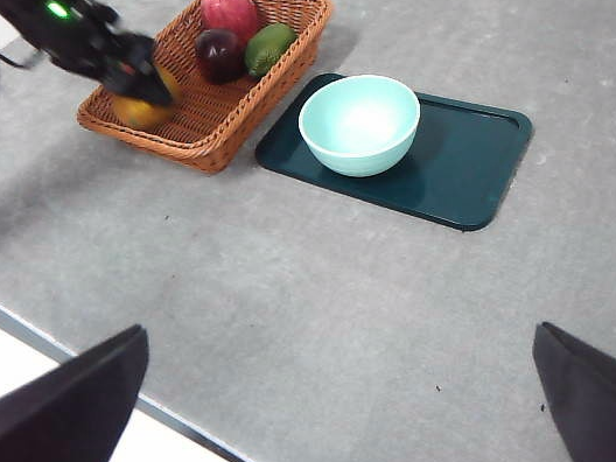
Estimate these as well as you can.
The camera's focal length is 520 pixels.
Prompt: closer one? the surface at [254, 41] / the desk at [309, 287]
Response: the desk at [309, 287]

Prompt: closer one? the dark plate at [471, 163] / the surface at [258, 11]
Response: the dark plate at [471, 163]

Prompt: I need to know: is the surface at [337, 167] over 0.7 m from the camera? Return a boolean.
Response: false

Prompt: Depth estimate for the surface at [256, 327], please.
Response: 46.0 cm

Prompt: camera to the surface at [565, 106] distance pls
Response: 54.8 cm

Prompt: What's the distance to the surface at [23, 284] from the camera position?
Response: 54.0 cm

